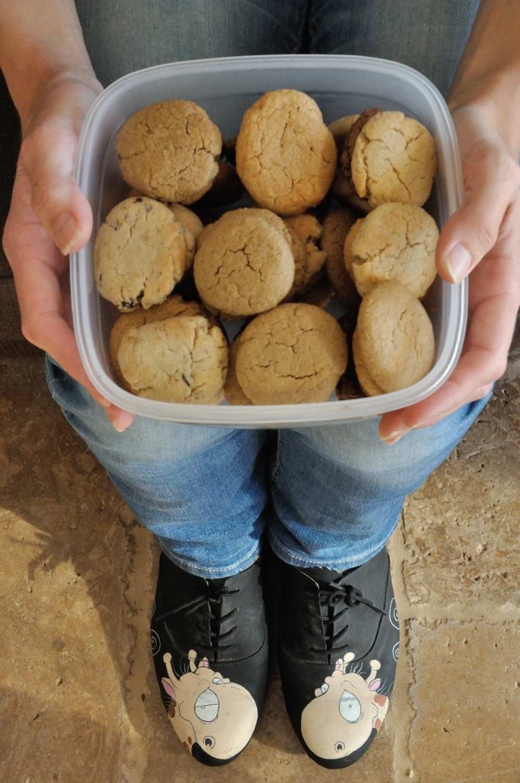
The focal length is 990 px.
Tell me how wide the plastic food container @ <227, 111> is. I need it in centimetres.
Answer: about 23.7 cm
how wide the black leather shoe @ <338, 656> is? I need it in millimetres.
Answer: about 85 mm
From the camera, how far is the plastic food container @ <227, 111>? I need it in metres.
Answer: about 0.569 m
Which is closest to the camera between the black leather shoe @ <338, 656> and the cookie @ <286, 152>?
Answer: the cookie
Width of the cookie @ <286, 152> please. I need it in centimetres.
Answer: about 5.1 cm
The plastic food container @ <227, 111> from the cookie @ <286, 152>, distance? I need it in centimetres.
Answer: about 7.3 cm
